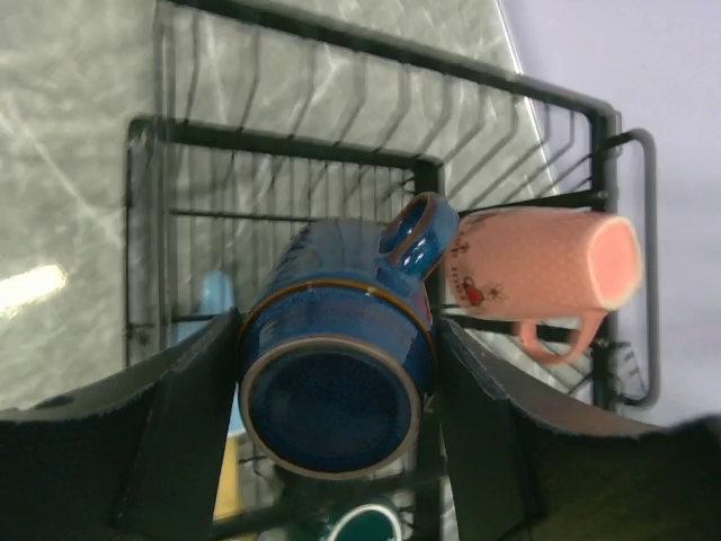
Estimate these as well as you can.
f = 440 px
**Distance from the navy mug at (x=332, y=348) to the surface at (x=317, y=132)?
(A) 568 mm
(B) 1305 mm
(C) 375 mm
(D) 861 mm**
(C)

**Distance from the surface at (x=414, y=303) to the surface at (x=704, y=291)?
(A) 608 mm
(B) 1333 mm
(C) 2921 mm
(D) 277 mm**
(A)

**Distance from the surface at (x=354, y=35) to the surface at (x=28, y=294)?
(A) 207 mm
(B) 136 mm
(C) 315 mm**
(C)

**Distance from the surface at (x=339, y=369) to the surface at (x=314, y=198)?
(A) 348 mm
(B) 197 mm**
(A)

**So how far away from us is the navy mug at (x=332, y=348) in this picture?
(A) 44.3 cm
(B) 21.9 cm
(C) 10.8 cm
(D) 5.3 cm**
(C)

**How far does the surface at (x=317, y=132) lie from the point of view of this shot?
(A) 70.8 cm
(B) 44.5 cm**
(B)

